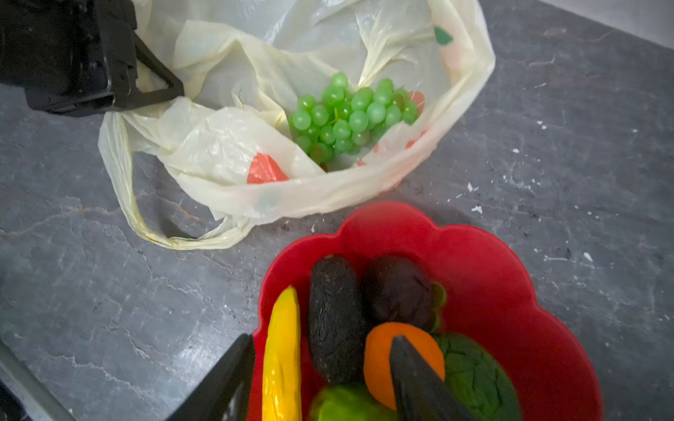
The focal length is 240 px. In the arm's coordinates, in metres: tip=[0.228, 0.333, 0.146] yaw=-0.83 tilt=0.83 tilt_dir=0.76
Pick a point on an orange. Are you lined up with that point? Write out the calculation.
Orange: pixel (380, 338)
Spot straight below the gripper: (323, 327)
Gap right in the image ≈ 0.038 m
Gap up in the image ≈ -0.005 m
Image right, in the arm's axes = (cos(yaw), sin(yaw)) = (cos(-0.83), sin(-0.83)) = (0.675, -0.738)
Image up, in the arm's axes = (-sin(yaw), cos(yaw)) = (0.738, 0.675)
Move = gap right × image right + gap up × image up = 0.038 × (0.675, -0.738) + (-0.005) × (0.738, 0.675) = (0.022, -0.031) m
Goal = tip + move = (0.228, 0.333) + (0.022, -0.031) = (0.250, 0.302) m
Distance to move = √(0.022² + (-0.031)²) = 0.038 m
Lined up (within 0.02 m)? 0.038 ≥ 0.02, so no
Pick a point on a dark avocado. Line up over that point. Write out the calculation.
Dark avocado: pixel (338, 323)
Spot straight below the gripper: (323, 327)
Gap right in the image ≈ 0.011 m
Gap up in the image ≈ 0.003 m
Image right, in the arm's axes = (cos(yaw), sin(yaw)) = (cos(-0.83), sin(-0.83)) = (0.675, -0.738)
Image up, in the arm's axes = (-sin(yaw), cos(yaw)) = (0.738, 0.675)
Move = gap right × image right + gap up × image up = 0.011 × (0.675, -0.738) + 0.003 × (0.738, 0.675) = (0.010, -0.006) m
Goal = tip + move = (0.228, 0.333) + (0.010, -0.006) = (0.238, 0.327) m
Distance to move = √(0.010² + (-0.006)²) = 0.012 m
Lined up already (within 0.02 m)? 0.012 < 0.02, so yes
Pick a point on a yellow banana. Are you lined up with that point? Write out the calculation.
Yellow banana: pixel (282, 374)
Spot straight below the gripper: (323, 327)
Gap right in the image ≈ -0.026 m
Gap up in the image ≈ -0.024 m
Image right, in the arm's axes = (cos(yaw), sin(yaw)) = (cos(-0.83), sin(-0.83)) = (0.675, -0.738)
Image up, in the arm's axes = (-sin(yaw), cos(yaw)) = (0.738, 0.675)
Move = gap right × image right + gap up × image up = -0.026 × (0.675, -0.738) + (-0.024) × (0.738, 0.675) = (-0.035, 0.003) m
Goal = tip + move = (0.228, 0.333) + (-0.035, 0.003) = (0.193, 0.336) m
Distance to move = √((-0.035)² + 0.003²) = 0.035 m
Lined up (within 0.02 m)? 0.035 ≥ 0.02, so no
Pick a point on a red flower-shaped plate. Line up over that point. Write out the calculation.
Red flower-shaped plate: pixel (495, 312)
Spot straight below the gripper: (323, 327)
Gap right in the image ≈ 0.146 m
Gap up in the image ≈ 0.009 m
Image right, in the arm's axes = (cos(yaw), sin(yaw)) = (cos(-0.83), sin(-0.83)) = (0.675, -0.738)
Image up, in the arm's axes = (-sin(yaw), cos(yaw)) = (0.738, 0.675)
Move = gap right × image right + gap up × image up = 0.146 × (0.675, -0.738) + 0.009 × (0.738, 0.675) = (0.105, -0.102) m
Goal = tip + move = (0.228, 0.333) + (0.105, -0.102) = (0.333, 0.231) m
Distance to move = √(0.105² + (-0.102)²) = 0.146 m
Lined up already (within 0.02 m)? 0.146 ≥ 0.02, so no
